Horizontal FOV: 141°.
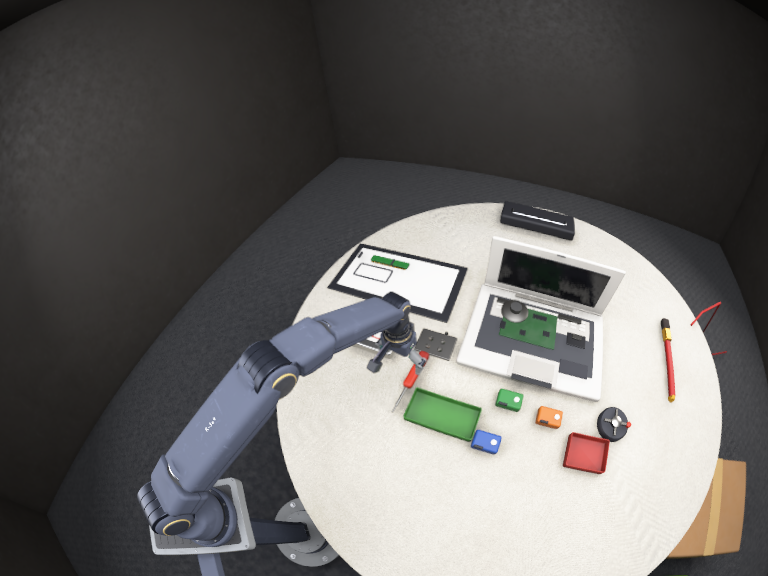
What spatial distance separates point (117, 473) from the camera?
1279 millimetres

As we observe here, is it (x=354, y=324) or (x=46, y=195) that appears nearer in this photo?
(x=354, y=324)

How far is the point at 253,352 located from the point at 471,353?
69.3cm

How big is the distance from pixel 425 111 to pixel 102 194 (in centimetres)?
299.6

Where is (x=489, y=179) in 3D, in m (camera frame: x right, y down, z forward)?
(1.120, -1.152, 3.062)

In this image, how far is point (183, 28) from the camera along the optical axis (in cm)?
138.8

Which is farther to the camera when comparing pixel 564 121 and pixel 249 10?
pixel 564 121

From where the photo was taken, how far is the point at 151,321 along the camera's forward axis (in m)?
1.979

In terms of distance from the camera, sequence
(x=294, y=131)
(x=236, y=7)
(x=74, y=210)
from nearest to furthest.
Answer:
(x=74, y=210)
(x=236, y=7)
(x=294, y=131)

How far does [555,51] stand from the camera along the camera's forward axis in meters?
1.889

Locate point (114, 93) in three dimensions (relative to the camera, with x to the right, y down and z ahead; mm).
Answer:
(-1726, -1246, 1189)

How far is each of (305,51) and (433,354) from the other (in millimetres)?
3323

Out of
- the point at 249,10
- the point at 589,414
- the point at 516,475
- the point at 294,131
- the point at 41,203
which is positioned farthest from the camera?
the point at 294,131

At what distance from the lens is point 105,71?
3.457 feet

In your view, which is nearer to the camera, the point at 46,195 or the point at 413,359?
the point at 413,359

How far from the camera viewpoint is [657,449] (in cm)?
60.1

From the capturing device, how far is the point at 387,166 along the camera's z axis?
11.334 feet

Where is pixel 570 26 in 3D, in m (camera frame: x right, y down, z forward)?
(1.579, -2.215, 1.649)

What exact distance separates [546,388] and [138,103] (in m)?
2.691

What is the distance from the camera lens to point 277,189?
117.06 inches

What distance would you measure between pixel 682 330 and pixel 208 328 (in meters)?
2.796

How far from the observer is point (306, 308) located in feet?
3.750

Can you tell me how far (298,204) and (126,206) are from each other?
1766 mm
